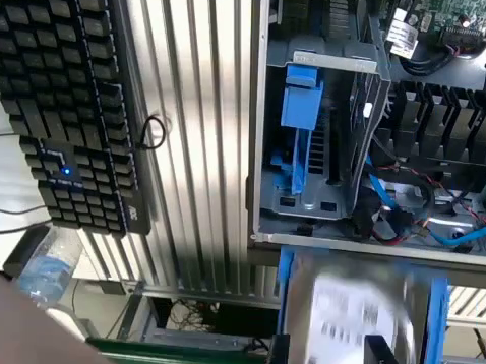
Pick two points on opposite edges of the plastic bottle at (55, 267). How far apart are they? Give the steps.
Physical span ≈ 6.7 cm
Endpoints: (34, 254), (70, 276)
Span in pixels = √((70 − 34)² + (276 − 254)²) = 42 px
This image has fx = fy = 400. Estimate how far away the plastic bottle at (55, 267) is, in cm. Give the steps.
Depth = focal length × physical span ÷ span in pixels = 400 × 6.7 ÷ 42 = 63.8 cm
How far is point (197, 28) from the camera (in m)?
0.36
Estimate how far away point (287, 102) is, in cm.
23.6
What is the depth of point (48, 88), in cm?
38.5
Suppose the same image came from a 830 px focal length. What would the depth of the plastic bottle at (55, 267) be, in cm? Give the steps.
Depth = focal length × physical span ÷ span in pixels = 830 × 6.7 ÷ 42 = 132.4 cm
